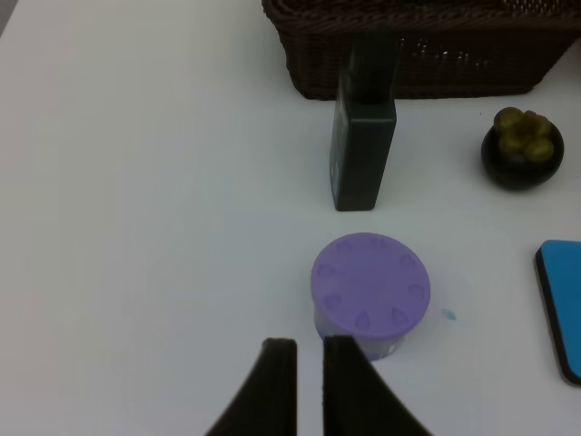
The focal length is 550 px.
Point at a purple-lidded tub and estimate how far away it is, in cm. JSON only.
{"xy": [369, 282], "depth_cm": 35.1}
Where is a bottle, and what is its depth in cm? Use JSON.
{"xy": [366, 118], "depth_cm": 36.8}
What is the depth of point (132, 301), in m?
0.397
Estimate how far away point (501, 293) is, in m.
0.409
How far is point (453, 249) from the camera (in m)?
0.431
